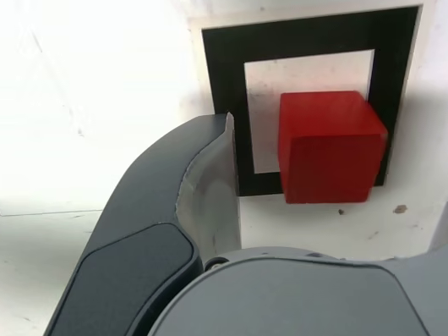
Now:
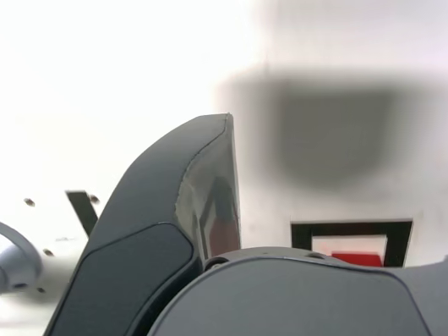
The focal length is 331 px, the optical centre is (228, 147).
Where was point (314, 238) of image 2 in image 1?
[247, 64]
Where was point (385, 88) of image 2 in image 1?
out of view
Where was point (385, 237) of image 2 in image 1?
[372, 51]
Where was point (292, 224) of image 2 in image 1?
[206, 34]
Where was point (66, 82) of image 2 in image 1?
out of view
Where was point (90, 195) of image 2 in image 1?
out of view
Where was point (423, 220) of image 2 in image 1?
[437, 6]
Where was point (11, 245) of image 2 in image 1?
out of view
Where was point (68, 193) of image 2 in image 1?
out of view
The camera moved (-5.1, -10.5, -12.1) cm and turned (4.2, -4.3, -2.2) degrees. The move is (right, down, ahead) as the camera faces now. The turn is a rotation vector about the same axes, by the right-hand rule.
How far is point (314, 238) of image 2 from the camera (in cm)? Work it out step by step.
In image 1: (247, 64)
Lens distortion: small
Corrected for the turn = (247, 64) rotated by (-4.2, 4.3, 2.2) degrees = (274, 90)
Parallax in y = 90 - 238 = -148 px
Pixels from centre = 90 - 147 = -57 px
Depth = (focal length * move down - pixels from centre * move ahead) / parallax = (331 * (-10.5) - (-57) * (-12.1)) / (-148) = (-3475.5 - 689.7) / (-148) = -4165.2 / (-148) = 28.1 cm
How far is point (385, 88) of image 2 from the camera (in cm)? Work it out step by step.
In image 1: out of view, so can't triangulate
Depth ~ 20.9 cm
